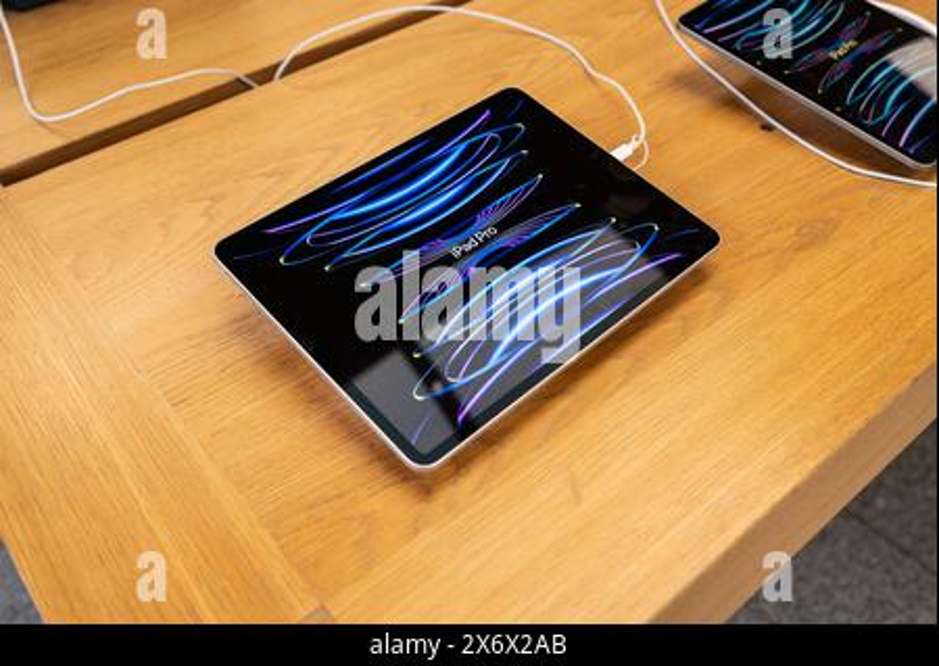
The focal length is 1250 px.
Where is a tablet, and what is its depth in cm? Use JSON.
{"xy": [462, 270], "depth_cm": 84.0}
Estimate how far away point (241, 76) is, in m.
1.014
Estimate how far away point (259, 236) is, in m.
0.851
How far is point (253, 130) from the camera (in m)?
0.966
